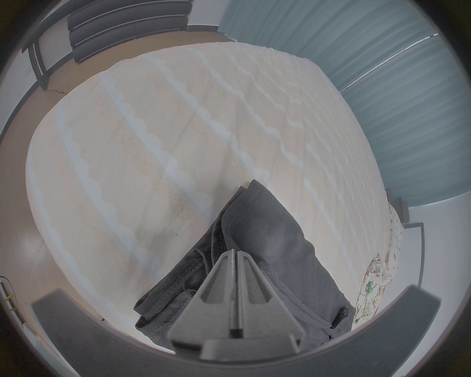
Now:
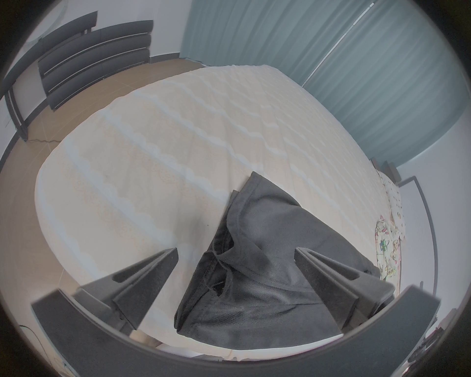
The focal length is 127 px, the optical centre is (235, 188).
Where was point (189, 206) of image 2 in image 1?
[160, 207]
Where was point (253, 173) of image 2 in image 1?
[254, 181]
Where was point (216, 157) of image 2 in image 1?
[212, 149]
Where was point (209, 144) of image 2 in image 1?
[208, 130]
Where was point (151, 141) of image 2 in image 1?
[139, 116]
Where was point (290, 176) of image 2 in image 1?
[299, 193]
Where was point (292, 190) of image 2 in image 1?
[295, 211]
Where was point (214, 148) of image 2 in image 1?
[213, 137]
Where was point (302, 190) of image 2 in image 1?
[307, 213]
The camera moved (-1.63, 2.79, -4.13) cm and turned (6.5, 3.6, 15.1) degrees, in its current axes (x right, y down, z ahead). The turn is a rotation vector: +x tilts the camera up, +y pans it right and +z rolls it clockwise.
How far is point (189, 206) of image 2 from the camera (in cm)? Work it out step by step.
In image 1: (160, 207)
Lens distortion: too large to triangulate
Depth ≈ 14.4 cm
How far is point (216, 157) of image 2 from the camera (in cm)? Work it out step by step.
In image 1: (212, 149)
Lens distortion: small
With the camera's turn undone = (212, 149) rotated by (-6.5, -3.6, -15.1) degrees = (197, 172)
Disparity in x = 197 − 216 = -19 px
Pixels from centre = 197 − 235 = -38 px
Depth = (focal length × move right − pixels from centre × move ahead) ÷ disparity = (127 × (-1.63) − (-38) × (-4.13)) ÷ (-19) = (-207.01 − 156.94) ÷ (-19) = -363.95 ÷ (-19) = 19.2 cm
